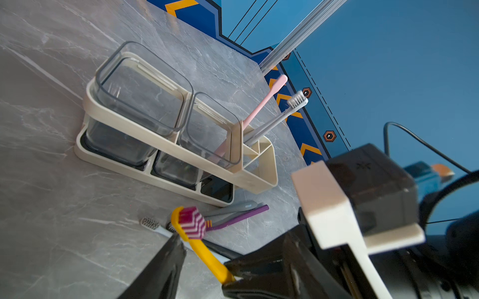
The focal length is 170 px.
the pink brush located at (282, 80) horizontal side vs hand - right
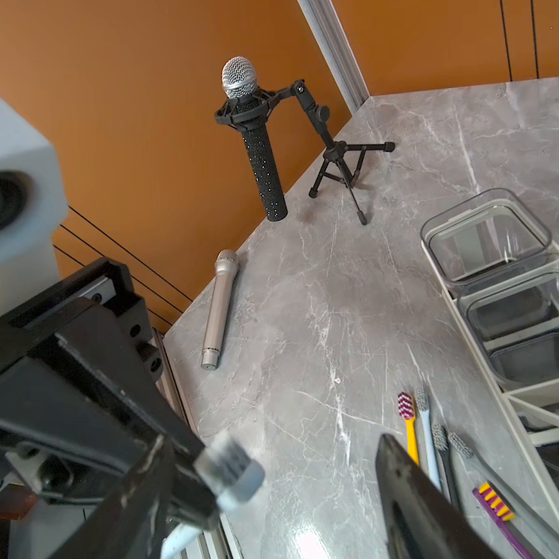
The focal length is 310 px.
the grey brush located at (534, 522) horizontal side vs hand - right
